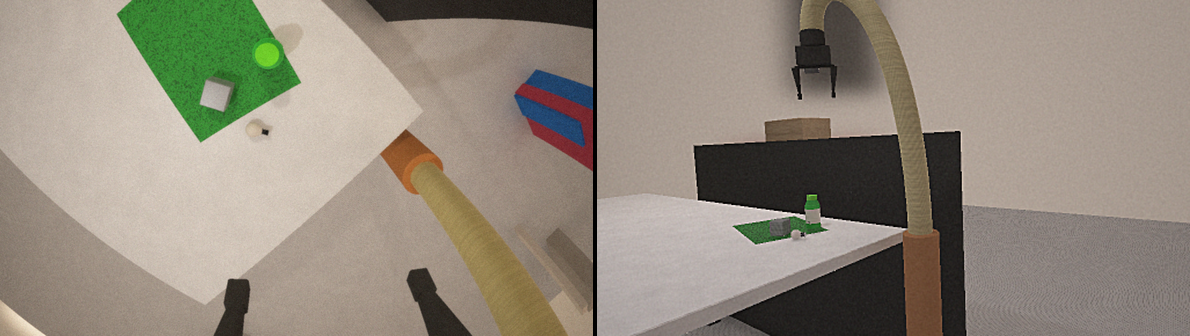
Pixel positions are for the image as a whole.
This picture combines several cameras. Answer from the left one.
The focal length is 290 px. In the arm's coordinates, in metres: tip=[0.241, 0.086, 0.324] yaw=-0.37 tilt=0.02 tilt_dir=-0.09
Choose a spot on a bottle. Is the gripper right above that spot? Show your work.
Bottle: at (268, 53)
Where the gripper would land: (296, 102)
Offset right in the image ~ -0.038 m
Offset up in the image ~ 0.088 m
Image right, in the arm's axes = (cos(yaw), sin(yaw)) = (cos(-0.37), sin(-0.37)) = (0.932, -0.362)
Image up, in the arm's axes = (-sin(yaw), cos(yaw)) = (0.362, 0.932)
Move = offset right * image right + offset up * image up = -0.038 * (0.932, -0.362) + 0.088 * (0.362, 0.932) = (-0.004, 0.096) m
Goal = tip + move = (0.241, 0.086) + (-0.004, 0.096) = (0.237, 0.182) m
Length of the move = sqrt((-0.004)**2 + 0.096**2) = 0.096 m
Lined up (within 0.02 m)? 0.096 >= 0.02, so no
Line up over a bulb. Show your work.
Bulb: at (255, 130)
Where the gripper would land: (296, 102)
Offset right in the image ~ -0.067 m
Offset up in the image ~ -0.039 m
Image right, in the arm's axes = (cos(yaw), sin(yaw)) = (cos(-0.37), sin(-0.37)) = (0.932, -0.362)
Image up, in the arm's axes = (-sin(yaw), cos(yaw)) = (0.362, 0.932)
Move = offset right * image right + offset up * image up = -0.067 * (0.932, -0.362) + (-0.039) * (0.362, 0.932) = (-0.077, -0.012) m
Goal = tip + move = (0.241, 0.086) + (-0.077, -0.012) = (0.164, 0.074) m
Length of the move = sqrt((-0.077)**2 + (-0.012)**2) = 0.078 m
Already lined up (within 0.02 m)? 0.078 >= 0.02, so no
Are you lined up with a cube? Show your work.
Cube: at (217, 93)
Where the gripper would land: (296, 102)
Offset right in the image ~ -0.120 m
Offset up in the image ~ 0.028 m
Image right, in the arm's axes = (cos(yaw), sin(yaw)) = (cos(-0.37), sin(-0.37)) = (0.932, -0.362)
Image up, in the arm's axes = (-sin(yaw), cos(yaw)) = (0.362, 0.932)
Move = offset right * image right + offset up * image up = -0.120 * (0.932, -0.362) + 0.028 * (0.362, 0.932) = (-0.102, 0.070) m
Goal = tip + move = (0.241, 0.086) + (-0.102, 0.070) = (0.139, 0.156) m
Length of the move = sqrt((-0.102)**2 + 0.070**2) = 0.124 m
Lined up (within 0.02 m)? 0.124 >= 0.02, so no
